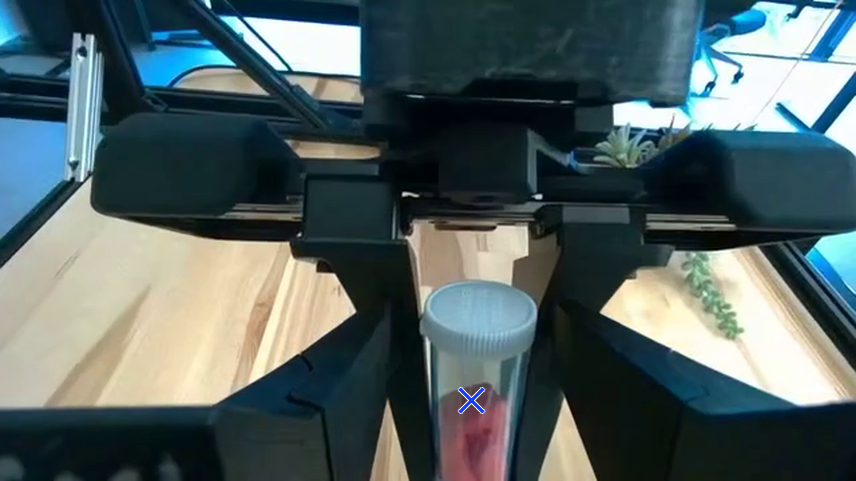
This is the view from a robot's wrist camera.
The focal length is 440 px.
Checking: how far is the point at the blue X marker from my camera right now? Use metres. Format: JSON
{"result_m": 0.103}

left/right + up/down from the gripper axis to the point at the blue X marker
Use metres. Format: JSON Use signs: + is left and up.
{"left_m": 0.002, "up_m": -0.016}

